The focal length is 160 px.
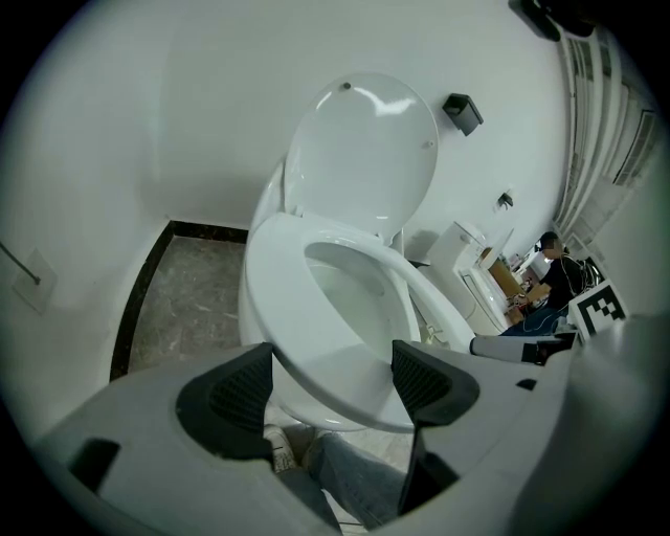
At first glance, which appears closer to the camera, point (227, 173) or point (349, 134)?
point (349, 134)

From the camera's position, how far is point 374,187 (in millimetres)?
370

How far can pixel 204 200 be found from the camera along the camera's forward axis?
1.793 ft

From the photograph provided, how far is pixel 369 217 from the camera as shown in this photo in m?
0.414

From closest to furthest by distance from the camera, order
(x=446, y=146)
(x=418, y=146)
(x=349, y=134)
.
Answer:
(x=349, y=134) < (x=418, y=146) < (x=446, y=146)

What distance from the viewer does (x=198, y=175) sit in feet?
1.511

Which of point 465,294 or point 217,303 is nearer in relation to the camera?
point 217,303

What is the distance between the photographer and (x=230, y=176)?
0.516 meters

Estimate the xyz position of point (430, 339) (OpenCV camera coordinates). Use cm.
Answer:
(58.3, 44.3, 81.0)

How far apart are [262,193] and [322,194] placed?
0.451 feet

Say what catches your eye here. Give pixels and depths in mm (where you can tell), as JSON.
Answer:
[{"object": "white toilet seat", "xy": [285, 307]}, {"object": "lid", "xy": [361, 158], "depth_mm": 322}]

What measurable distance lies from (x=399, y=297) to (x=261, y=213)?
1.186 feet

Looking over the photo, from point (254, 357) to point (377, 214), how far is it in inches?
16.75

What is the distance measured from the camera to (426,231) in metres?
1.079

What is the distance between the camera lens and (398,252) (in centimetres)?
41.0

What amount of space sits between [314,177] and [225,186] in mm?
476

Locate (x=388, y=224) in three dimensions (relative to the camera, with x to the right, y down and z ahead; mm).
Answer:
(159, -120, 431)

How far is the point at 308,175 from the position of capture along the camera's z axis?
1.046 ft
